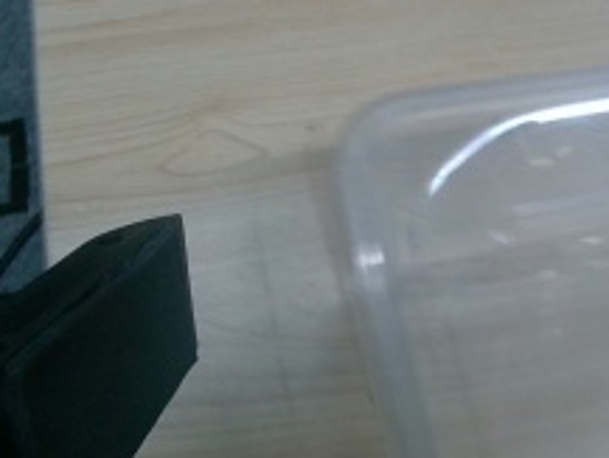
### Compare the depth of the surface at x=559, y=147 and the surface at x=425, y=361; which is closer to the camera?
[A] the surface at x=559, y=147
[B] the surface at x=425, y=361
[B] the surface at x=425, y=361

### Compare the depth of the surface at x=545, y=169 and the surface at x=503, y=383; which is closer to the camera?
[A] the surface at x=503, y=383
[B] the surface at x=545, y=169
[A] the surface at x=503, y=383

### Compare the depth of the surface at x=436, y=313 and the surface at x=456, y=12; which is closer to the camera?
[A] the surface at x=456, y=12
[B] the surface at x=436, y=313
[B] the surface at x=436, y=313

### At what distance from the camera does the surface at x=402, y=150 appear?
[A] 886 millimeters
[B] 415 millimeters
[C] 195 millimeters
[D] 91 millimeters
[C] 195 millimeters

